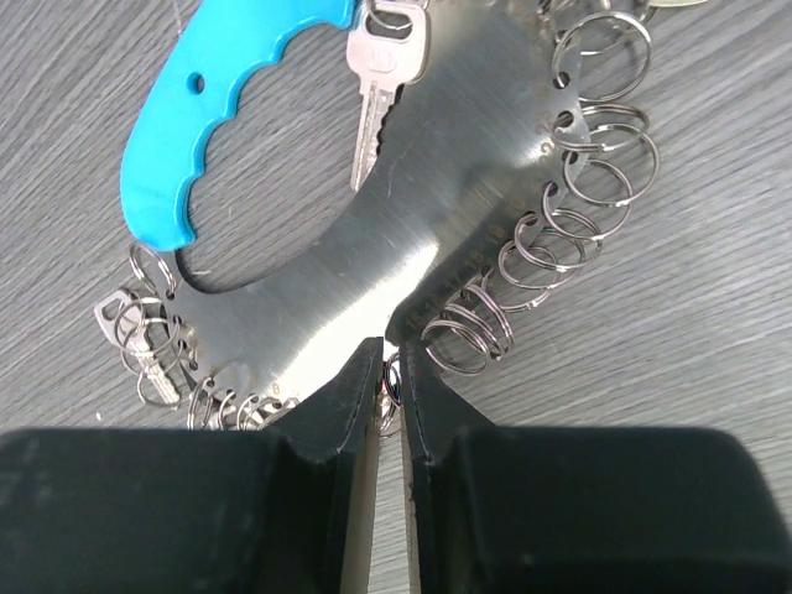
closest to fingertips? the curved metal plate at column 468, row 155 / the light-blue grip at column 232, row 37 curved metal plate
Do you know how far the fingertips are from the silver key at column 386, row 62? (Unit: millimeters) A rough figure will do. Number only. 85
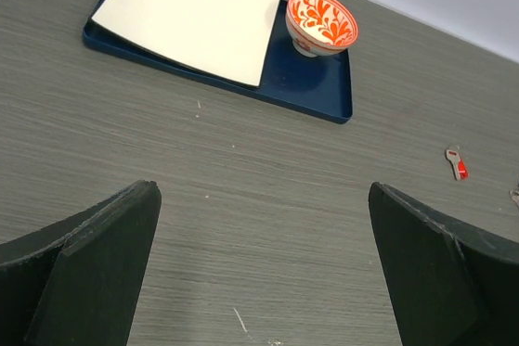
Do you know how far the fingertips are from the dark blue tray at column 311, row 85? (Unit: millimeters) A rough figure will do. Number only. 394
